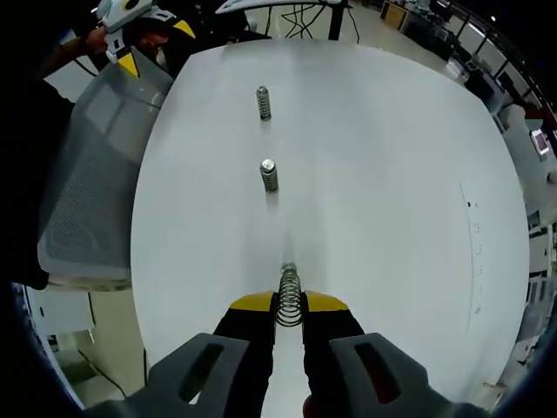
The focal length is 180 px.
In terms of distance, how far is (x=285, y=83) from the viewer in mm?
270

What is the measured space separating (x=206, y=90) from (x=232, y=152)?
17.6 cm

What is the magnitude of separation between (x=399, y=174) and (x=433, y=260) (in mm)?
138

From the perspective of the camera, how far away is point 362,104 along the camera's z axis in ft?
0.849

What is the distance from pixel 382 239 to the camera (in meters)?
0.206

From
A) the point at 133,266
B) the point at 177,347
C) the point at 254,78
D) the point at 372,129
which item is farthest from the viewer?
the point at 254,78

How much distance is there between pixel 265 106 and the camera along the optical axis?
218 millimetres

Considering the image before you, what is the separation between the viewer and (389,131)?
0.246 metres

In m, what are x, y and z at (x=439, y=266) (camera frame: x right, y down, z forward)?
(0.228, 0.080, 0.194)

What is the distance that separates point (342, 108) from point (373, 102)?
0.074m

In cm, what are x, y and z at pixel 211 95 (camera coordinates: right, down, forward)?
(-13.4, -21.4, 26.7)

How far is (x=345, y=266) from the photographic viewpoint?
0.199 m

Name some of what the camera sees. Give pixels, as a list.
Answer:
- spring (289, 300)

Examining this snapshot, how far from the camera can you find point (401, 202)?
21.7 cm

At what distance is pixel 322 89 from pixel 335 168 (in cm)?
16.4

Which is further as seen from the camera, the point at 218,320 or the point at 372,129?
the point at 372,129

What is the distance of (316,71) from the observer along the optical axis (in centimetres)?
28.1

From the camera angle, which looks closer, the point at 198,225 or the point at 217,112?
the point at 198,225
